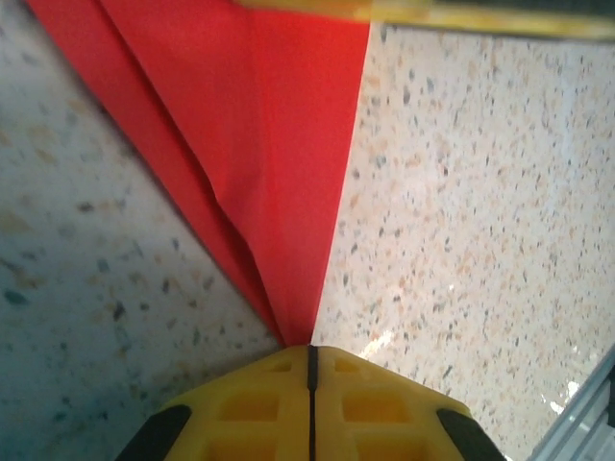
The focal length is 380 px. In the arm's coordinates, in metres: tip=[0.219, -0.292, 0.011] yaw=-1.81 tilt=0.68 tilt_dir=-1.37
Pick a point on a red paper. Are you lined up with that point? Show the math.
Red paper: at (257, 86)
Going straight down, the gripper lands at: (307, 363)
Error right in the picture ≈ -0.012 m
Error up in the picture ≈ 0.065 m
Picture right, in the arm's axes = (cos(yaw), sin(yaw)) = (cos(-1.81), sin(-1.81)) = (-0.237, -0.972)
Picture up, in the arm's axes = (-sin(yaw), cos(yaw)) = (0.972, -0.237)
Move = error right · picture right + error up · picture up = -0.012 · (-0.237, -0.972) + 0.065 · (0.972, -0.237) = (0.066, -0.004) m
New position = tip + move = (0.219, -0.292) + (0.066, -0.004) = (0.285, -0.296) m
Length of the move = √(0.066² + (-0.004)²) = 0.066 m
Lined up (within 0.02 m)? 0.066 ≥ 0.02, so no
